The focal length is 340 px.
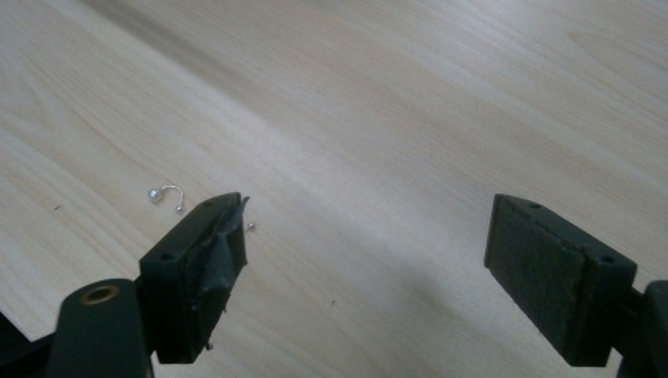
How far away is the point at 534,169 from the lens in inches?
5.80

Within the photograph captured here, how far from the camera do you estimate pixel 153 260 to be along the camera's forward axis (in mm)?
62

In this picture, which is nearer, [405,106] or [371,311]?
[371,311]

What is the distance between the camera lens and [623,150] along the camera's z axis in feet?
0.49

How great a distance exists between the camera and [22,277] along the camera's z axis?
0.450 ft

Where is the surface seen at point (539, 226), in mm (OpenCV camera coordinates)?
(46, 8, 77)

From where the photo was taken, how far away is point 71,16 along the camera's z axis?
0.594 ft

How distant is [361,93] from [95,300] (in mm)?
132

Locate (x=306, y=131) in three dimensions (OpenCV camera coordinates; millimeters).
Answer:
(-12, -26, 155)

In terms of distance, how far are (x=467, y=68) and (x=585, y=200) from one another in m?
0.08

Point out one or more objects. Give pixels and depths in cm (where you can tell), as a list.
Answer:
- pearl (156, 192): 14.7 cm
- tiny bead (251, 229)

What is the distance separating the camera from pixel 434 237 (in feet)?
0.46

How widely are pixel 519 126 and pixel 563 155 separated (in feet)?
0.07

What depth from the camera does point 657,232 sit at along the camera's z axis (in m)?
0.14

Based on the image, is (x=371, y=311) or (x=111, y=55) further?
(x=111, y=55)

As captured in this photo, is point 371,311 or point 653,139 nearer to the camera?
point 371,311

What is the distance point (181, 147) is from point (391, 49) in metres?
0.11

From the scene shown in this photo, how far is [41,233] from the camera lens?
0.469 ft
